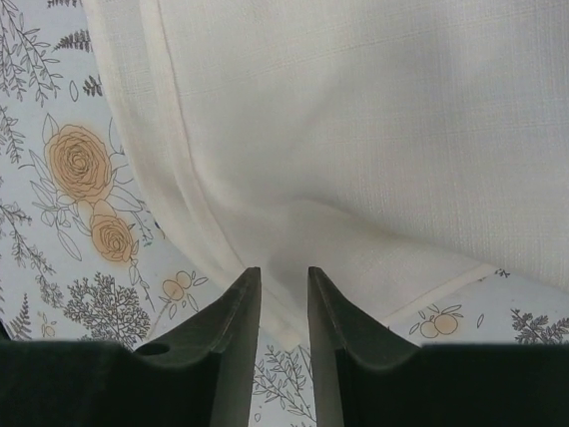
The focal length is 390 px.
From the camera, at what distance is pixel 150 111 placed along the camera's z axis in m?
0.176

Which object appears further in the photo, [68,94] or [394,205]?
[68,94]

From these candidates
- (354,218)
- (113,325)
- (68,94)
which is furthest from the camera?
(113,325)

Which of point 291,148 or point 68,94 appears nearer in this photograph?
point 291,148

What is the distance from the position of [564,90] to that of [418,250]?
7.6 cm

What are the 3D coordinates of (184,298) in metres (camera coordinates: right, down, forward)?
(-0.053, 0.045, 0.206)

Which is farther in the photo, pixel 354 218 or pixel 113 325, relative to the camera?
pixel 113 325

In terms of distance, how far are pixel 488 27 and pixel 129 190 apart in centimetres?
16.8

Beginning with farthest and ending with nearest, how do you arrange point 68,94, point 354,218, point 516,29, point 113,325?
point 113,325, point 68,94, point 354,218, point 516,29

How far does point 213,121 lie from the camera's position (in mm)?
170

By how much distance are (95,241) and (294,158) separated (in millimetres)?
124

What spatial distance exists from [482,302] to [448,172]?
0.194 feet

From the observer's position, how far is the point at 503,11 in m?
0.133

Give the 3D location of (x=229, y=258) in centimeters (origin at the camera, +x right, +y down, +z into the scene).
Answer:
(-2.6, 2.2, 18.7)

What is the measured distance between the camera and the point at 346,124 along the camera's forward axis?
0.507ft

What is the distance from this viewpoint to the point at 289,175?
0.543 feet

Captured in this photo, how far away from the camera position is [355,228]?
0.550 ft

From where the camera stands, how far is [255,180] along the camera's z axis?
0.562 ft

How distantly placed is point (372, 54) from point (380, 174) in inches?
1.76

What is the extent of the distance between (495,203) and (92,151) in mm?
184

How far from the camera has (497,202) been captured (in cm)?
14.6

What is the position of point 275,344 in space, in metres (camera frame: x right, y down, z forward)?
(-0.005, 0.067, 0.199)

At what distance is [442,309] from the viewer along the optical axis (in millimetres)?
168
